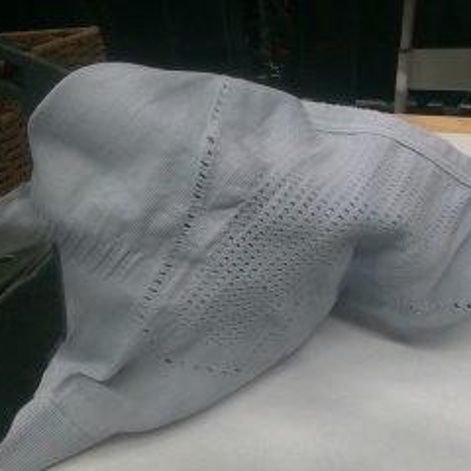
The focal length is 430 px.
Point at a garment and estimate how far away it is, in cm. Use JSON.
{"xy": [256, 214], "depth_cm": 16.8}
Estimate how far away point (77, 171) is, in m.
0.166
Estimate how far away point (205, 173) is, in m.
0.162
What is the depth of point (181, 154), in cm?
16.0
